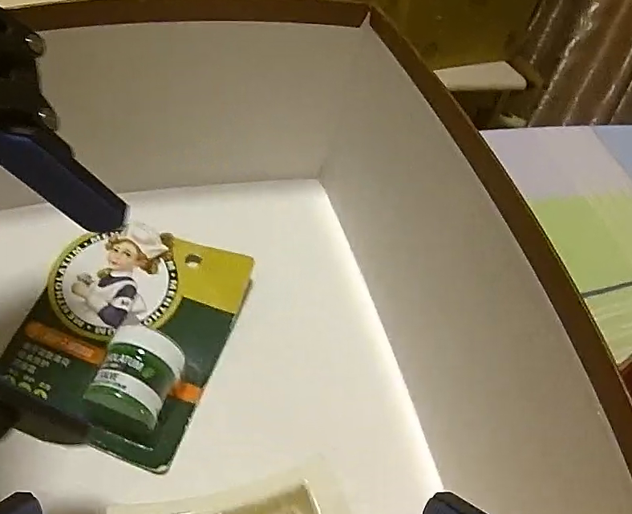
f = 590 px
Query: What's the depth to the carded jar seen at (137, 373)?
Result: That's 21.3 cm.
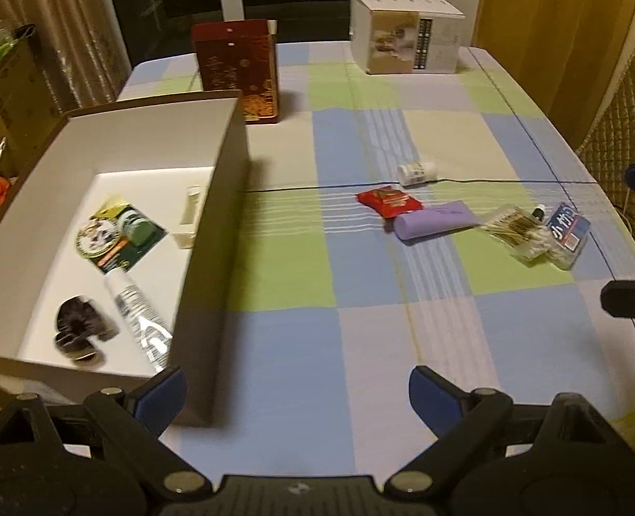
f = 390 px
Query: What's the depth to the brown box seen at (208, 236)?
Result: That's 31.2 cm.
